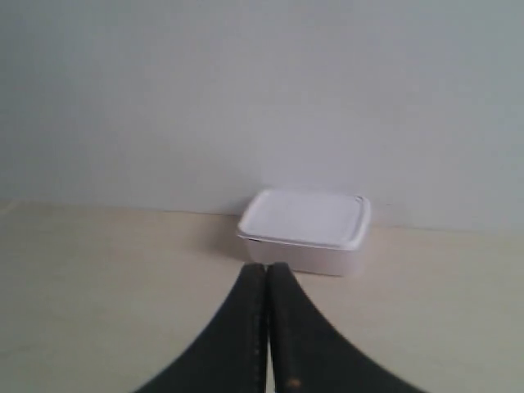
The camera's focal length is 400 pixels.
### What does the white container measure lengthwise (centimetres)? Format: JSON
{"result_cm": 20.3}

